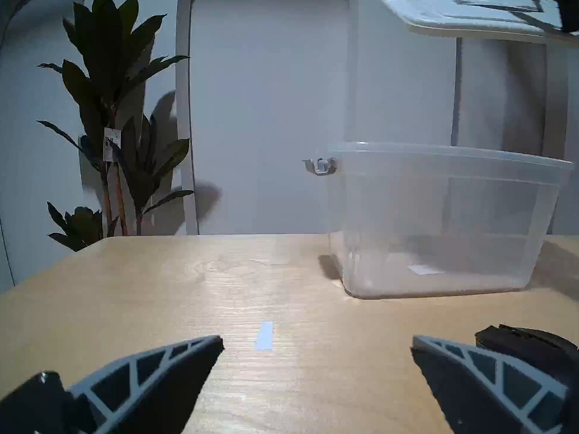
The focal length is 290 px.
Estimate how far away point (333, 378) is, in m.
0.202
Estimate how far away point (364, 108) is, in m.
1.304
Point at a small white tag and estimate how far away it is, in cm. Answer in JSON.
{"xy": [423, 270], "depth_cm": 31.3}
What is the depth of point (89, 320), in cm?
25.8
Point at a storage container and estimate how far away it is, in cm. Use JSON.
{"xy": [426, 219], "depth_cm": 28.7}
